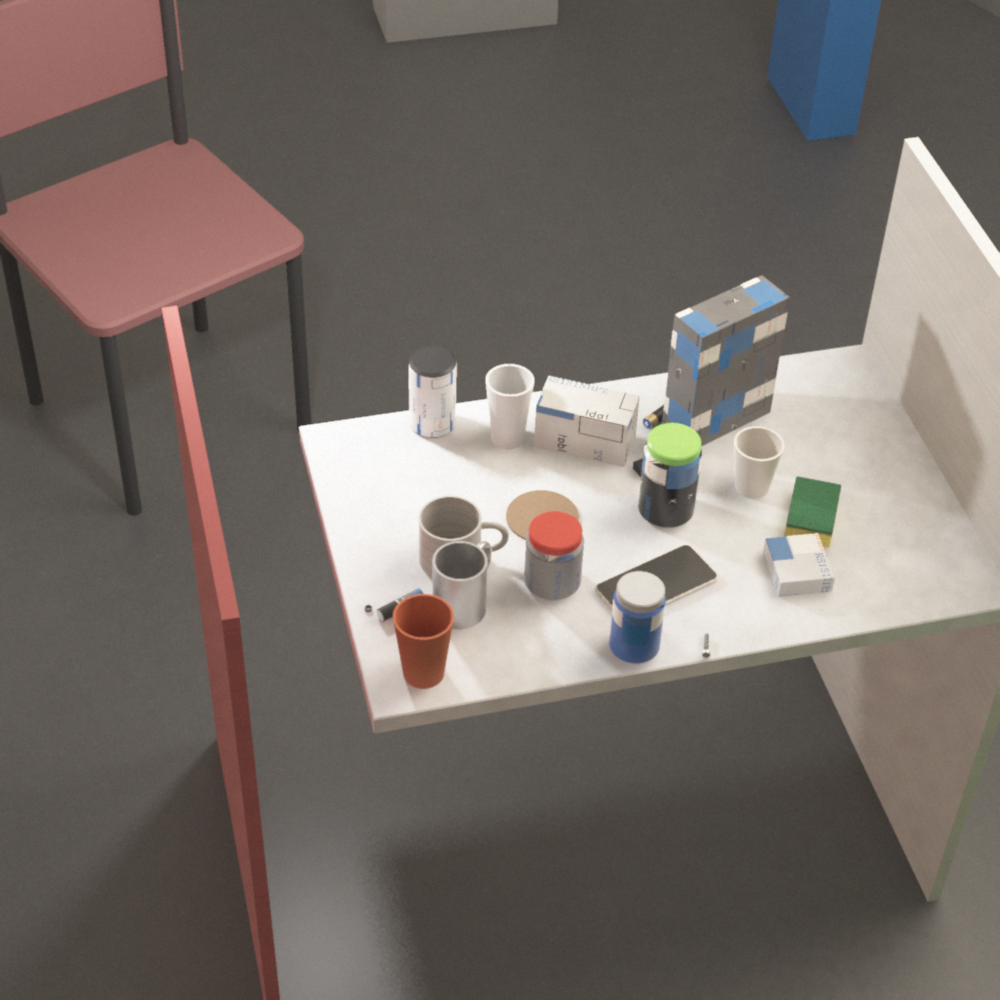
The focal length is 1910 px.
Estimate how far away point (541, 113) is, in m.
4.536
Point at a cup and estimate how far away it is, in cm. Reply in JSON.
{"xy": [756, 460], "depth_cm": 258.8}
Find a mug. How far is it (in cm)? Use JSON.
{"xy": [451, 527], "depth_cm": 257.1}
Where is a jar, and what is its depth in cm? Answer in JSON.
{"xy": [637, 617], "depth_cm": 236.7}
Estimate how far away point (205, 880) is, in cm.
299.3
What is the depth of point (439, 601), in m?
2.363
